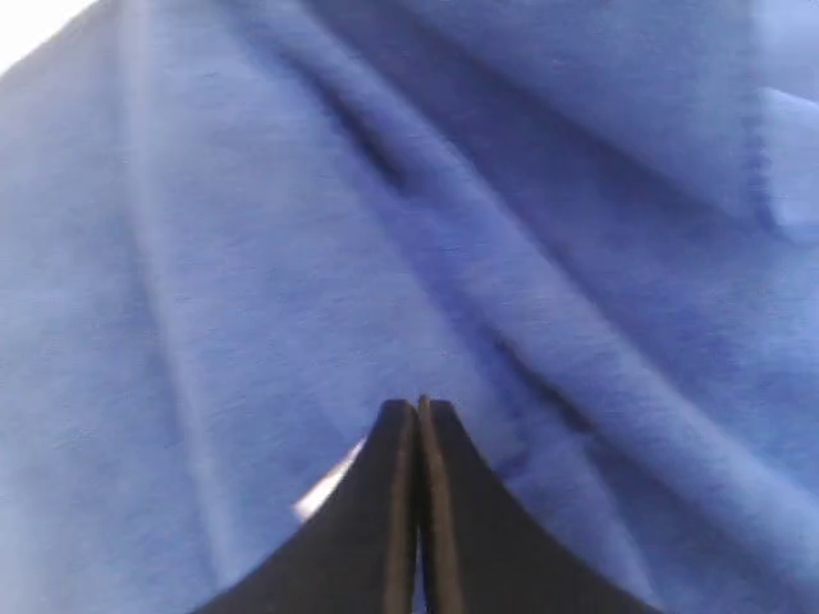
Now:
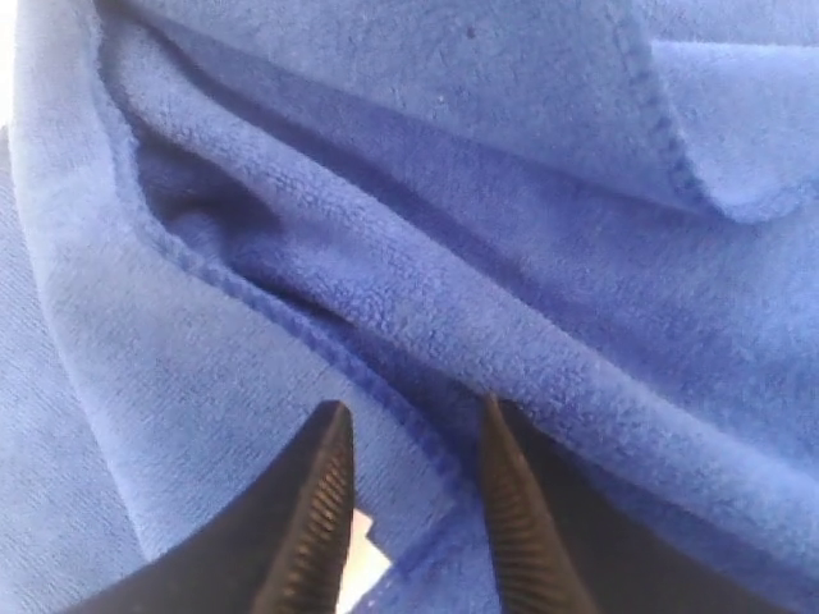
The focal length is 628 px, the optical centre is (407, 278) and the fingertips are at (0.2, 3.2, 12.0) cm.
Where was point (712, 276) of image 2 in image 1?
[728, 289]
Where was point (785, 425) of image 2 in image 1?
[764, 429]
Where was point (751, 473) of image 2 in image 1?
[735, 466]
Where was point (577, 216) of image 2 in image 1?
[627, 211]
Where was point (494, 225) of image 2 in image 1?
[553, 206]
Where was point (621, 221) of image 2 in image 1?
[663, 223]
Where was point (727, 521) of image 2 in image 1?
[710, 503]
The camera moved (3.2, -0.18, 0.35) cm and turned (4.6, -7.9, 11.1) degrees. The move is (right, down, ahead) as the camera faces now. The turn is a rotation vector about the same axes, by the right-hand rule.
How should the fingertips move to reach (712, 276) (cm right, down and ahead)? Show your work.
Match in image 1: (728, 289)
Lens distortion: small
Without the rotation = (728, 289) rotated by (-4.6, 7.9, -11.1) degrees = (847, 266)
Shift in x = 847 - 712 = 135 px
Pixels from centre = 847 - 407 = 440 px
Depth = (focal length * move right - pixels from centre * move ahead) / shift = (628 * 3.2 - 440 * 0.35) / 135 = (2009.6 - 154) / 135 = 1855.6 / 135 = 13.7 cm
Right of the camera = (x - centre x) * depth / focal length = (712 - 407) * 13.7 / 628 = 6.7 cm
Down from the camera = (y - centre y) * depth / focal length = (276 - 278) * 13.7 / 628 = 0.0 cm
From the fingertips = (right, down, depth) - fingertips = (6.7, 0.0, 13.7) - (0.2, 3.2, 12.0) = (6.5, -3.2, 1.7) cm
Would the fingertips close on that exact spot? no
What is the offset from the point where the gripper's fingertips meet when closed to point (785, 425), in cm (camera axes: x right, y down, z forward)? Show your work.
Match in image 1: (764, 429)
Lens distortion: small
Without the rotation = (764, 429) rotated by (-4.6, 7.9, -11.1) degrees = (929, 411)
Shift in x = 929 - 785 = 144 px
Pixels from centre = 929 - 407 = 522 px
Depth = (focal length * move right - pixels from centre * move ahead) / shift = (628 * 3.2 - 522 * 0.35) / 144 = (2009.6 - 182.7) / 144 = 1826.9 / 144 = 12.7 cm
Right of the camera ≈ 7.5 cm
Down from the camera ≈ 2.9 cm
From the fingertips = (right, down, depth) - fingertips = (7.5, 2.9, 12.7) - (0.2, 3.2, 12.0) = (7.3, -0.3, 0.7) cm
Would the fingertips close on that exact spot? no
